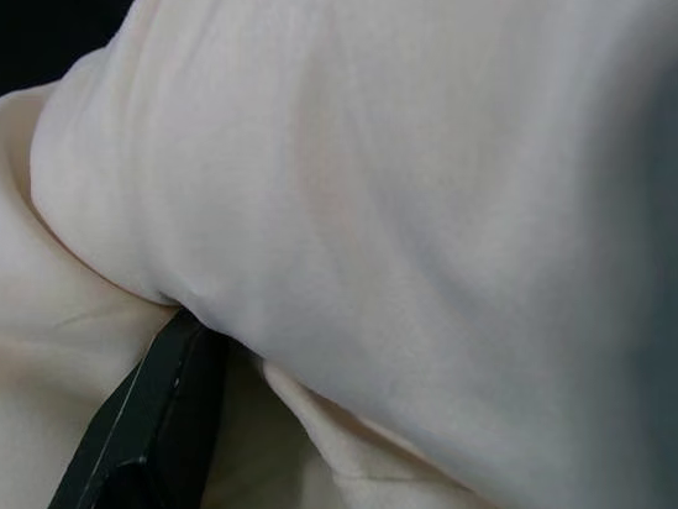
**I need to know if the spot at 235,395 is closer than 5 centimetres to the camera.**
no

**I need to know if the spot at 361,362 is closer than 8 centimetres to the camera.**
yes

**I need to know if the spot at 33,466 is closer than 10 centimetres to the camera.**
yes

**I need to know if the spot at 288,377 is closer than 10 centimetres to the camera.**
yes

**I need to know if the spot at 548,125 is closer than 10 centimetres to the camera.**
yes

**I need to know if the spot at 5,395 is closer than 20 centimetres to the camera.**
yes

